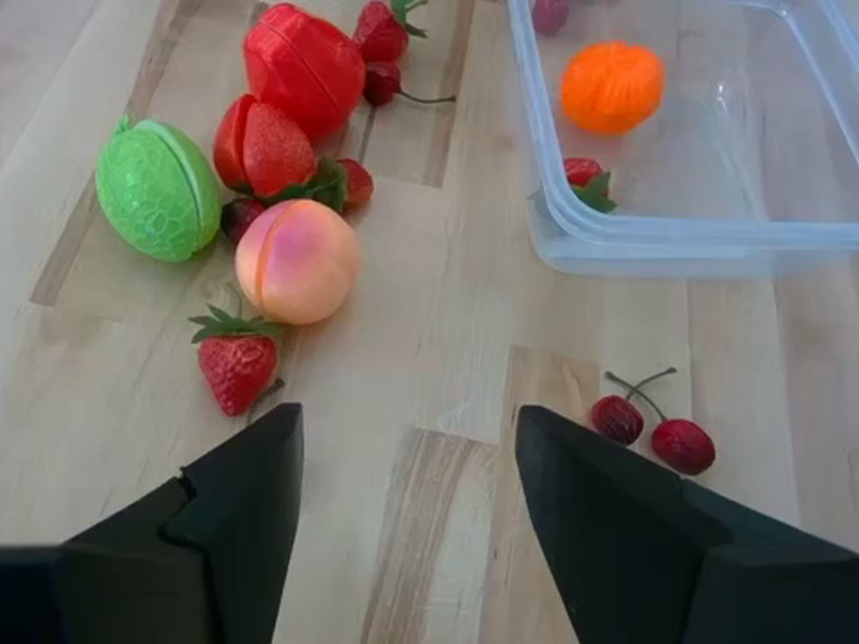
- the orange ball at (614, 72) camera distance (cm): 29.3
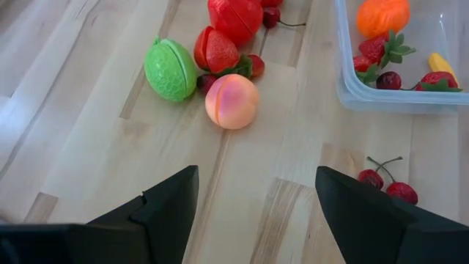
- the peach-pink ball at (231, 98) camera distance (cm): 22.0
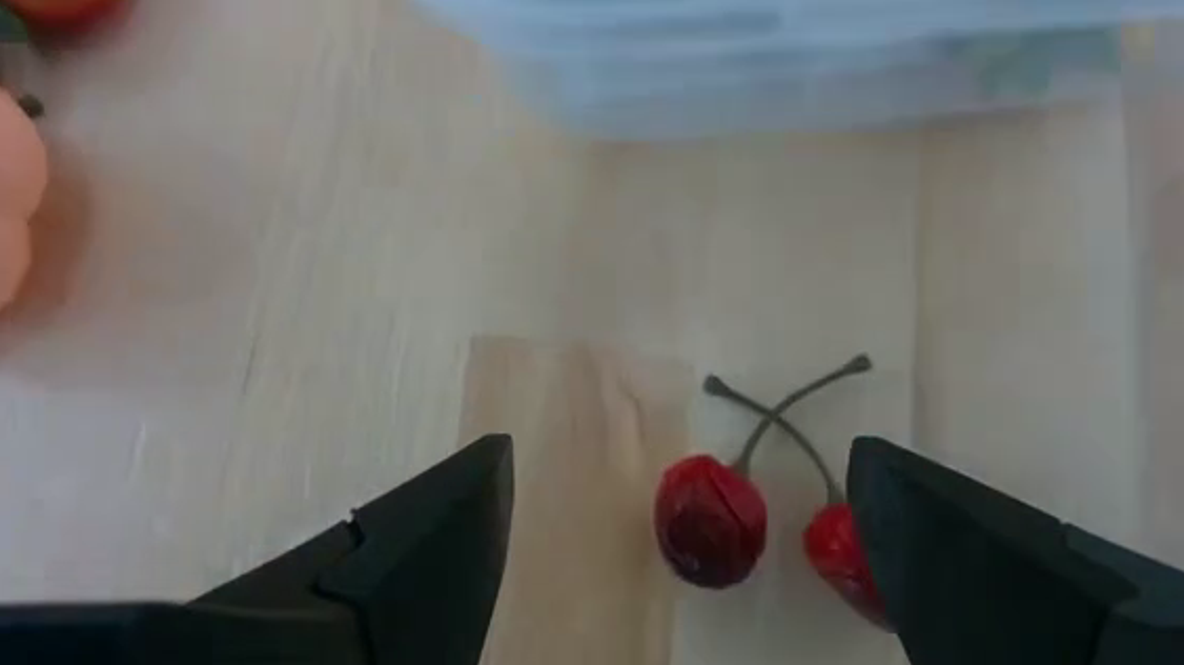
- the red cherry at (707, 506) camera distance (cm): 11.5
